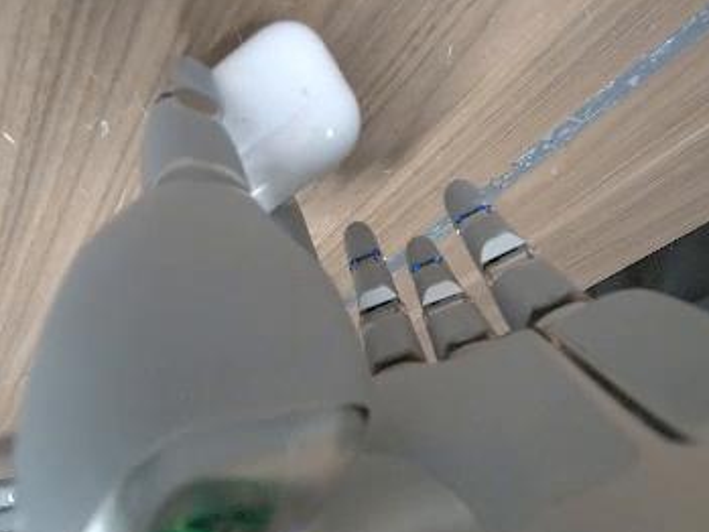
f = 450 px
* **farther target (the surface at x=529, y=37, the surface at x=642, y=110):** The surface at x=642, y=110
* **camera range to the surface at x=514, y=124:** 24.6 centimeters
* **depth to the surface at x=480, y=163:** 26.4 centimeters
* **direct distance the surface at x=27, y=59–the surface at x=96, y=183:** 5.9 centimeters
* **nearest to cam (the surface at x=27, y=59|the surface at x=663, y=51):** The surface at x=27, y=59
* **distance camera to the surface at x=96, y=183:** 19.2 centimeters
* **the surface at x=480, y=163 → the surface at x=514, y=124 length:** 2.7 centimeters
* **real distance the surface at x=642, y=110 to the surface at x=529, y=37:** 10.9 centimeters
